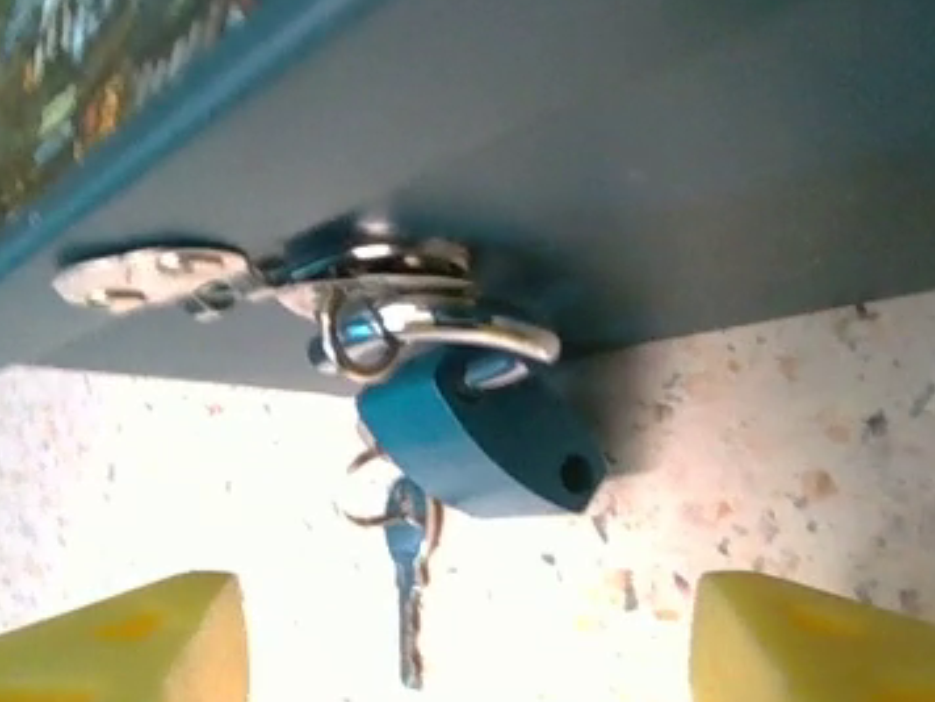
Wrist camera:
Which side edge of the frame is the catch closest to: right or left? left
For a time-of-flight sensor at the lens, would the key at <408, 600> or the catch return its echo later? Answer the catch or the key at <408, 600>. the key
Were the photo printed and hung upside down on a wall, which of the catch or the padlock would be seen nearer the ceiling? the padlock
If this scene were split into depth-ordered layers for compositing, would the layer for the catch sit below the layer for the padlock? no
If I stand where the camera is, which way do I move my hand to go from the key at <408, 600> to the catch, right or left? left
